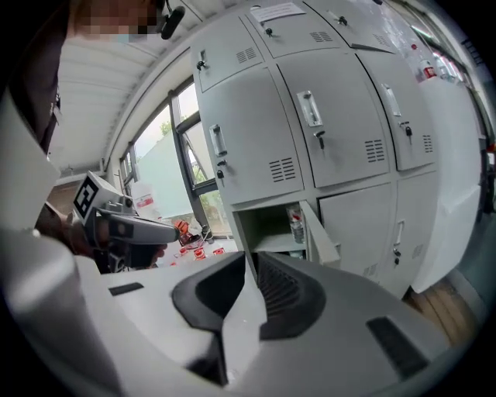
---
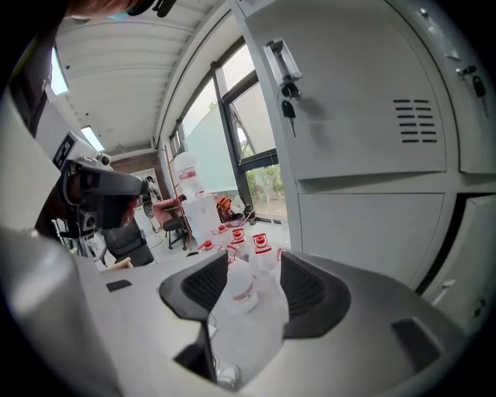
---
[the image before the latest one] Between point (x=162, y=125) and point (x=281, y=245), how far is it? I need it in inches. 94 inches
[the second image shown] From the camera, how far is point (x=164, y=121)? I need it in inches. 92 inches
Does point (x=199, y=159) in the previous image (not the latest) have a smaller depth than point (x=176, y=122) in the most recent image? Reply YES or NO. YES
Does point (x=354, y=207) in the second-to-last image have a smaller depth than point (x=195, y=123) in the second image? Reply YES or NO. YES
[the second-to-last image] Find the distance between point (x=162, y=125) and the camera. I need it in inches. 60 inches
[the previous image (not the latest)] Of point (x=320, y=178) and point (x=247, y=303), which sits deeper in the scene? Point (x=247, y=303)
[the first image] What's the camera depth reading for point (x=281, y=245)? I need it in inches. 19 inches
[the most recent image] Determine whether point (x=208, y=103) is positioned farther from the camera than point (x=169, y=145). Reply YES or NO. NO
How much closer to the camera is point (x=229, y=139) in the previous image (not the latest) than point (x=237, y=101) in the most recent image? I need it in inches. 32 inches
